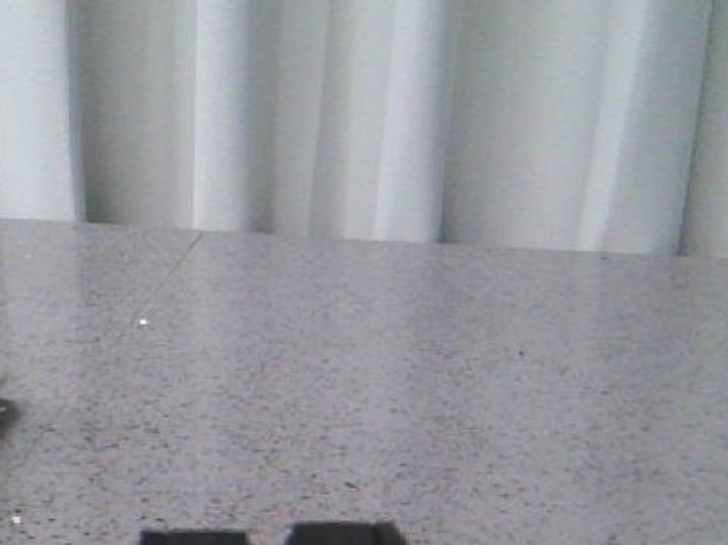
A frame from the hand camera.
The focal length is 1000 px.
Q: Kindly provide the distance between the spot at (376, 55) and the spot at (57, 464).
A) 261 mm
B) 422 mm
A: B)
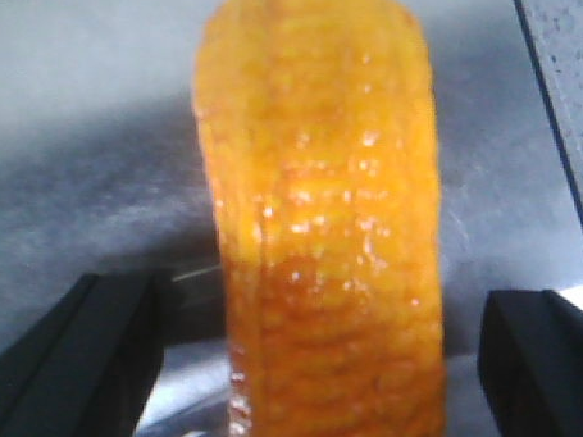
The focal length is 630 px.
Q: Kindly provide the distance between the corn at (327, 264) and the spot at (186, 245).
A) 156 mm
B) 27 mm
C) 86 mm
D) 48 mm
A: D)
